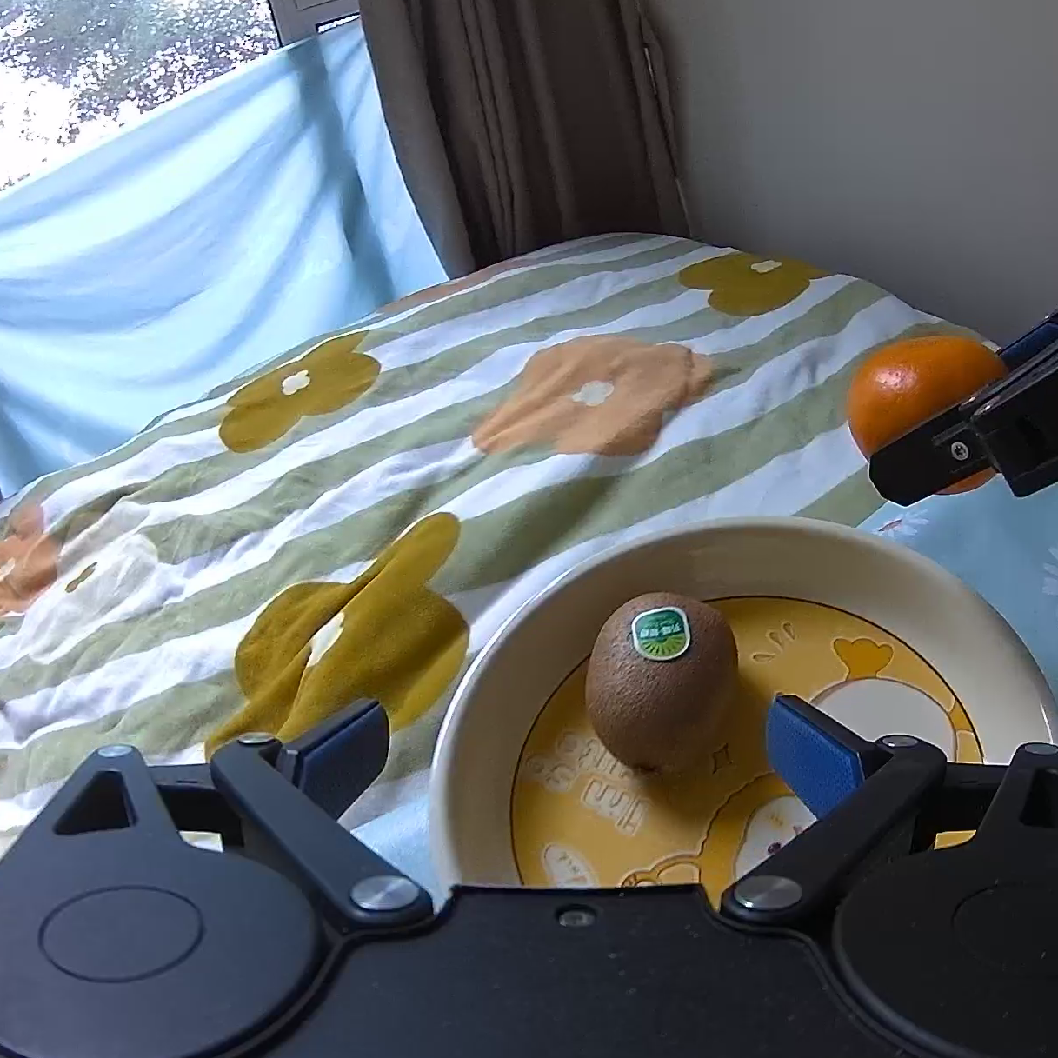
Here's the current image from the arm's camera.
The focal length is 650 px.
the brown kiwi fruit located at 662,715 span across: 5 cm
